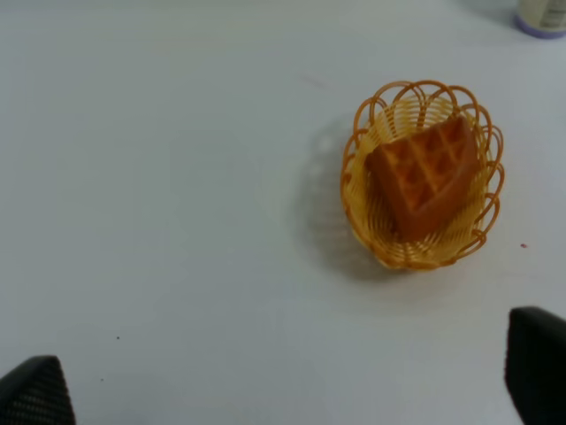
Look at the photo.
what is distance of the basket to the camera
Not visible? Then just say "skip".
0.404 metres
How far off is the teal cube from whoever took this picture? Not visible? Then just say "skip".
skip
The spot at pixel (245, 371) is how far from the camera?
0.349 metres
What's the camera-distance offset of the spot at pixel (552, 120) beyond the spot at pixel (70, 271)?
0.105 metres
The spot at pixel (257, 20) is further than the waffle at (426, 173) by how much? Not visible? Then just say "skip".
0.199 metres
